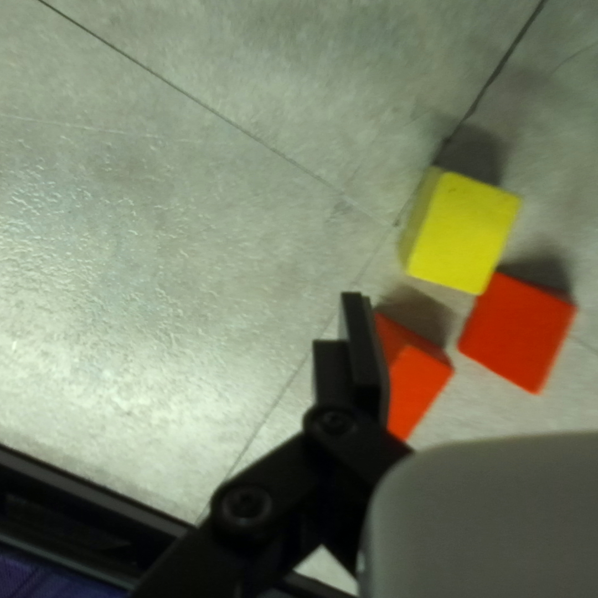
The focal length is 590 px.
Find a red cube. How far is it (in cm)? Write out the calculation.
Position in the image: (519, 331)
Opposite edges: (472, 310), (559, 349)
Span in pixels = sqrt((559 - 472)^2 + (349 - 310)^2) = 95 px
Physical span: about 4.0 cm
Distance from the camera = focal length * physical span / span in pixels = 590 * 4.0 / 95 = 24.8 cm
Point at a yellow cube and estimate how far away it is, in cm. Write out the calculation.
Position in the image: (465, 235)
Opposite edges: (438, 285), (475, 179)
Span in pixels = sqrt((475 - 438)^2 + (285 - 179)^2) = 112 px
Physical span: about 4.0 cm
Distance from the camera = focal length * physical span / span in pixels = 590 * 4.0 / 112 = 21.1 cm
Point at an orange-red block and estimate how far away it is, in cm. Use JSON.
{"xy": [416, 376], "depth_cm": 23.4}
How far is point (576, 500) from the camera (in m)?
0.072
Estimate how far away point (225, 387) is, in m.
0.260
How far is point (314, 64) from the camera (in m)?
0.224
